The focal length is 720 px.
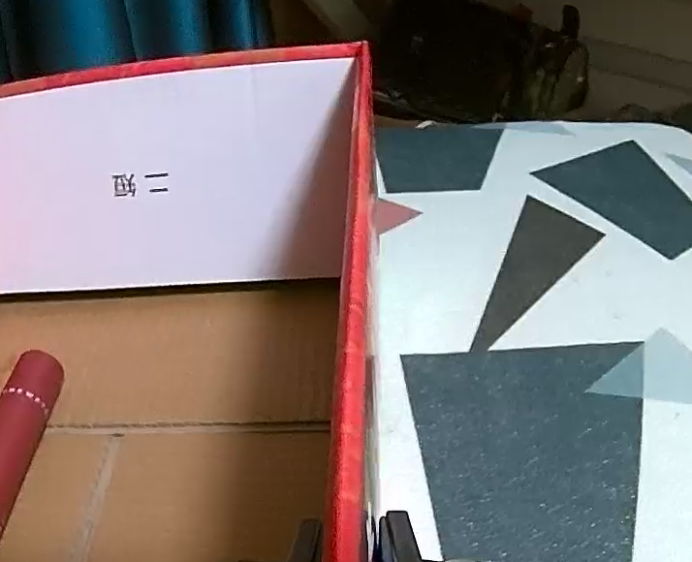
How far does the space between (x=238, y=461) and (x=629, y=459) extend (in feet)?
0.531

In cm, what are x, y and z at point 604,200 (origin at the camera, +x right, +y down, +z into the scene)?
(16.9, -5.6, 45.6)

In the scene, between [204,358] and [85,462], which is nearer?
[85,462]

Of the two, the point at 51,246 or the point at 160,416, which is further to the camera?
the point at 51,246

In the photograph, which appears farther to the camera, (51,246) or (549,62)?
(549,62)

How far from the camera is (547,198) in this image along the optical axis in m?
0.460

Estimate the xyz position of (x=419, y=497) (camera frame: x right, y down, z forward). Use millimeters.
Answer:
(28, 84, 272)

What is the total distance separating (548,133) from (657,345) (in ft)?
0.827

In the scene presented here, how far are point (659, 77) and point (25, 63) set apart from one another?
3.007ft

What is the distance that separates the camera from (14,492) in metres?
0.267

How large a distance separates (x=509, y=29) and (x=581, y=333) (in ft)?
2.410

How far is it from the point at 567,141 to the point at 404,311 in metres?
0.243

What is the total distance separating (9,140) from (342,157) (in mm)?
169

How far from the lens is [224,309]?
1.192 feet

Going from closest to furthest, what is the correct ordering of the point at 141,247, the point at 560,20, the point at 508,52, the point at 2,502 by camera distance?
1. the point at 2,502
2. the point at 141,247
3. the point at 508,52
4. the point at 560,20

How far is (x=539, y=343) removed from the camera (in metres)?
0.344

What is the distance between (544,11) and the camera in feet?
3.532

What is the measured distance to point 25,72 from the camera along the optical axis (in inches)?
22.65

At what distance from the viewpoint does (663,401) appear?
0.306 meters

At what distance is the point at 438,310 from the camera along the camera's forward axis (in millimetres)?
368

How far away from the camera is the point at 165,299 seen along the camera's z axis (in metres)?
0.372

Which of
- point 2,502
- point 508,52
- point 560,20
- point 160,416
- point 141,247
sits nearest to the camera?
point 2,502

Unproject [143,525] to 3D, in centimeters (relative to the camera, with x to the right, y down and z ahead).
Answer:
(-7.8, 9.2, 25.9)
